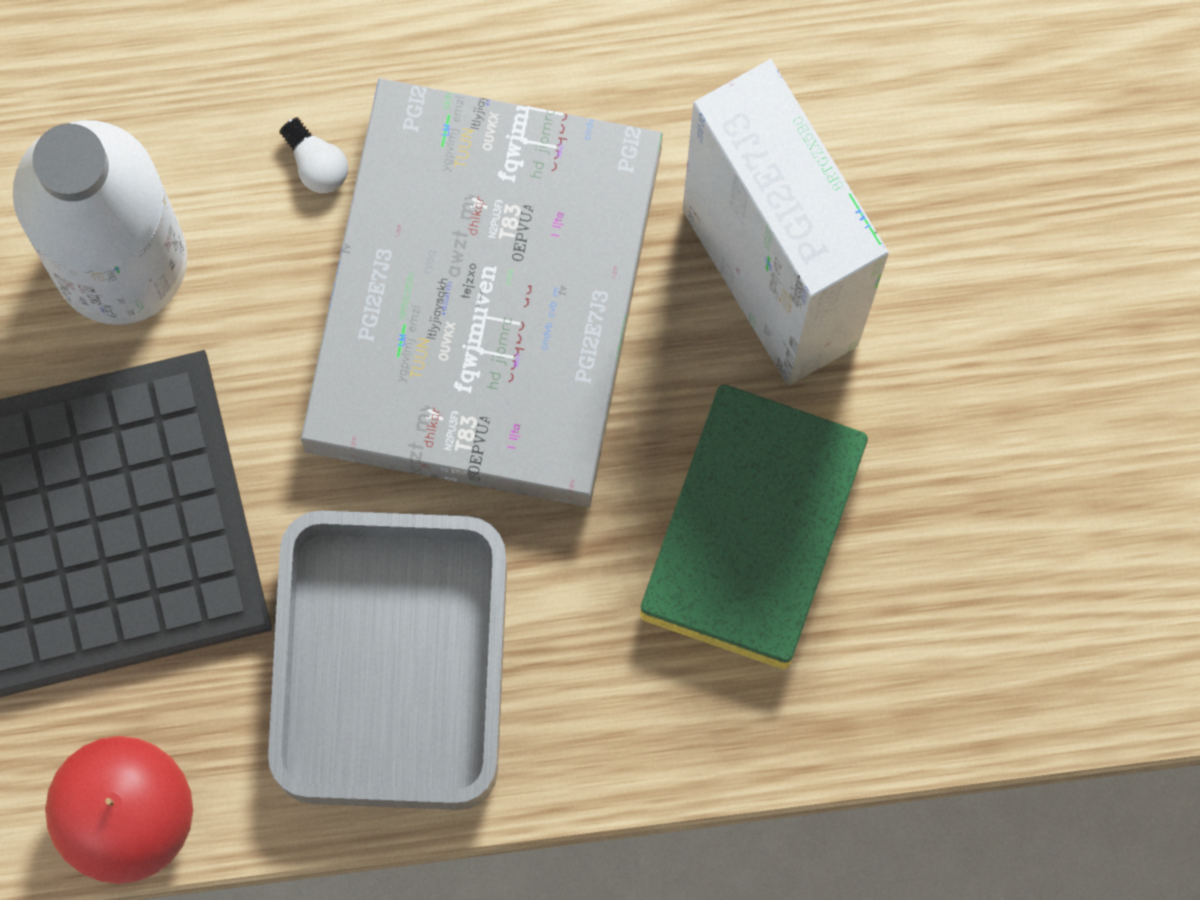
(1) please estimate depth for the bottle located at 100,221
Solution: 1.61 m
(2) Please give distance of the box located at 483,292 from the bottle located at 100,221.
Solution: 0.19 m
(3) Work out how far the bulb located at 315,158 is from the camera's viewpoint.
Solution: 1.73 m
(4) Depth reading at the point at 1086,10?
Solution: 1.77 m
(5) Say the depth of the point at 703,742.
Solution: 1.71 m
